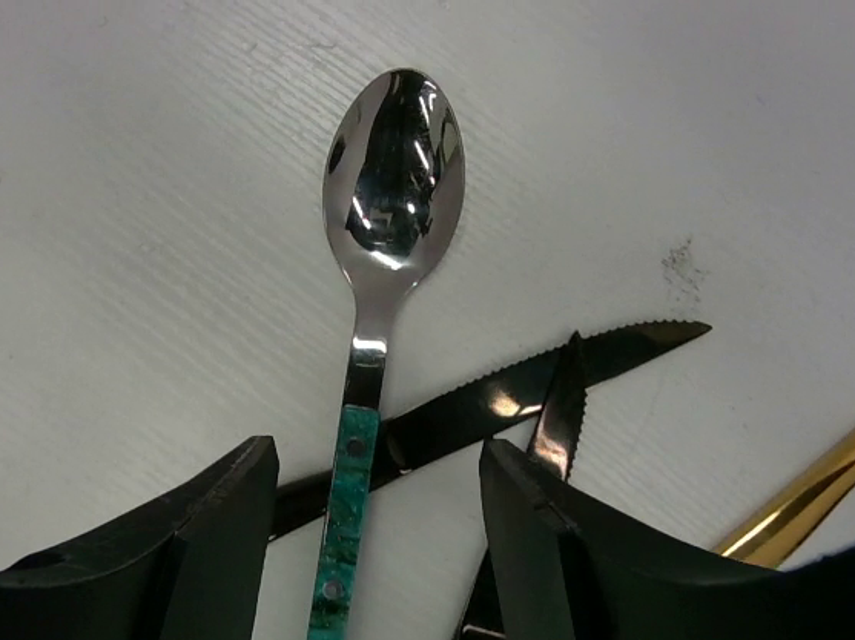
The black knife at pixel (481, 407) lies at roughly 19.2 centimeters from the camera.
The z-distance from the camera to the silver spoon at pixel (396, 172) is 16.6 centimeters.
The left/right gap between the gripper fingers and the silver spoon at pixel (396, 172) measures 0.5 centimeters to the right.
